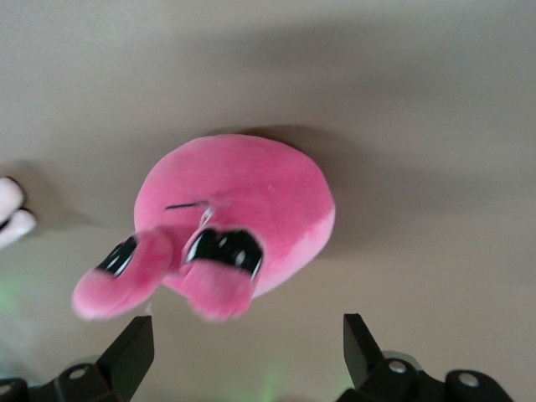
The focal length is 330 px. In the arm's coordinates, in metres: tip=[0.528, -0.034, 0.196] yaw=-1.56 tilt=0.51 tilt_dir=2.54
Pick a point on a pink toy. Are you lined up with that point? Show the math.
Pink toy: at (260, 200)
Going straight down, the gripper lands at: (316, 167)
Error right in the picture ≈ -0.025 m
Error up in the picture ≈ 0.013 m (measured in the arm's xy plane; from this camera angle, the point appears below the landing spot)
Picture right, in the arm's axes = (cos(yaw), sin(yaw)) = (cos(-1.56), sin(-1.56)) = (0.011, -1.000)
Picture up, in the arm's axes = (-sin(yaw), cos(yaw)) = (1.000, 0.011)
Move = error right × picture right + error up × picture up = -0.025 × (0.011, -1.000) + 0.013 × (1.000, 0.011) = (0.013, 0.025) m
New position = tip + move = (0.528, -0.034) + (0.013, 0.025) = (0.541, -0.009) m
Length of the move = √(0.013² + 0.025²) = 0.028 m
Lined up (within 0.02 m)? 0.028 ≥ 0.02, so no
